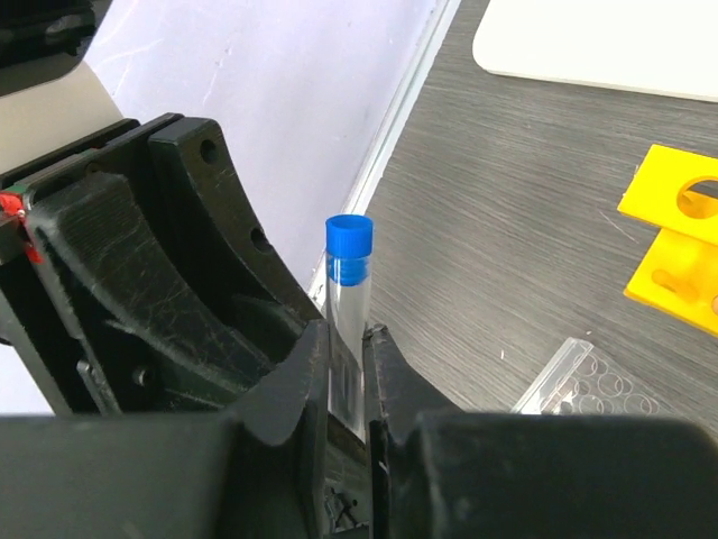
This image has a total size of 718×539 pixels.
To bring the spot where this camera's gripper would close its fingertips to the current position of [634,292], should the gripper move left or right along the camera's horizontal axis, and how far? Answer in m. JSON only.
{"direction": "right", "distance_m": 0.185}

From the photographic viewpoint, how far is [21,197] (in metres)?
0.109

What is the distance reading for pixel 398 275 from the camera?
0.484 metres

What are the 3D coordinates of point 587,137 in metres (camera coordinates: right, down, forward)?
(0.176, -0.102, 0.375)

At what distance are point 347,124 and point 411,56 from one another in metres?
0.103

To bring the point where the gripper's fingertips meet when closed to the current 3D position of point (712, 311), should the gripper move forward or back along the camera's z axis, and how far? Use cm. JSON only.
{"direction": "forward", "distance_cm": 13.7}

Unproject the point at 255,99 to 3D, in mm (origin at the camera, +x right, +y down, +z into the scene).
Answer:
(-107, -175, 499)

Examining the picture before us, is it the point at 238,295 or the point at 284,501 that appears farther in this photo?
the point at 238,295

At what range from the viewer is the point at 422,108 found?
0.506m

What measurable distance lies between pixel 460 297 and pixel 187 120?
0.322m

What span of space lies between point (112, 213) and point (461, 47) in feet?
1.479

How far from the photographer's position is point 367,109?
0.565 metres

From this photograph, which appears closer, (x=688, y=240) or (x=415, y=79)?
(x=688, y=240)

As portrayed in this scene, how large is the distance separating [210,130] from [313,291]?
454 mm

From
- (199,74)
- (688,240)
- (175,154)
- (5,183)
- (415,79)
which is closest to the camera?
(5,183)

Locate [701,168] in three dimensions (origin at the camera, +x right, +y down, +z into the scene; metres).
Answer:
(0.169, -0.049, 0.239)

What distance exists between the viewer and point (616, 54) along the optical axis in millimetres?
364

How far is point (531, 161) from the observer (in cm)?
40.6

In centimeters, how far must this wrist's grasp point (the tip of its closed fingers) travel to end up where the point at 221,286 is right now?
4.4

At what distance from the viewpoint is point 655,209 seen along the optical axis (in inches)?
9.83

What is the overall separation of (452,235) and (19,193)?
375mm

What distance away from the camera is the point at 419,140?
0.500 meters

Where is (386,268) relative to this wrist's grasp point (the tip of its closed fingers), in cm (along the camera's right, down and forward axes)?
(3.2, -2.0, 35.0)

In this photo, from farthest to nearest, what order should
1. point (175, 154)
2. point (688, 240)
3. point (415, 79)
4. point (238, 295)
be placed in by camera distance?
point (415, 79), point (688, 240), point (238, 295), point (175, 154)

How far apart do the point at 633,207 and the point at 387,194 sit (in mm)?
288

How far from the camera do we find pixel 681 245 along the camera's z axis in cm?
30.4

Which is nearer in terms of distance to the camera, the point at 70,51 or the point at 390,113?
the point at 70,51
